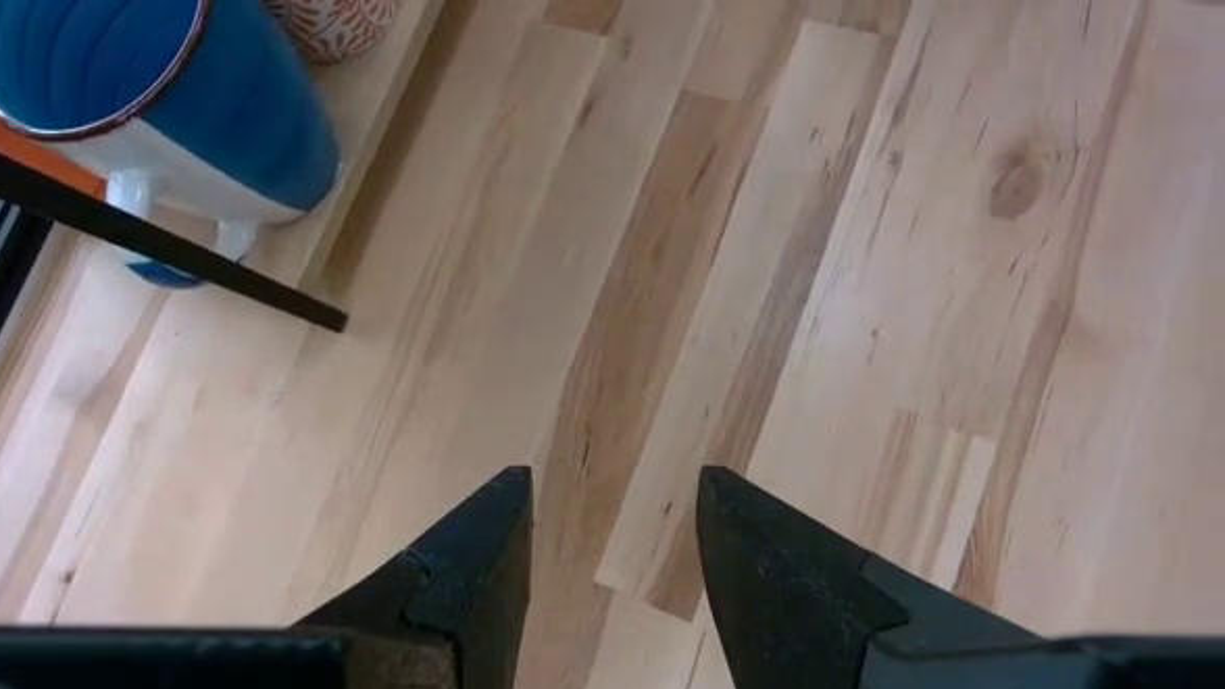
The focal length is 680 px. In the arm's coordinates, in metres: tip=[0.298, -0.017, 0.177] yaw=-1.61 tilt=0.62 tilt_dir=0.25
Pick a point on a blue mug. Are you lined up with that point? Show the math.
Blue mug: at (157, 84)
Where the gripper would land, going straight down: (677, 531)
Gap right in the image ≈ -0.139 m
Gap up in the image ≈ 0.126 m
Image right, in the arm's axes = (cos(yaw), sin(yaw)) = (cos(-1.61), sin(-1.61)) = (-0.039, -0.999)
Image up, in the arm's axes = (-sin(yaw), cos(yaw)) = (0.999, -0.039)
Move = gap right × image right + gap up × image up = -0.139 × (-0.039, -0.999) + 0.126 × (0.999, -0.039) = (0.131, 0.134) m
Target = tip + move = (0.298, -0.017) + (0.131, 0.134) = (0.429, 0.117) m
Distance to move = √(0.131² + 0.134²) = 0.187 m
Lined up (within 0.02 m)? 0.187 ≥ 0.02, so no
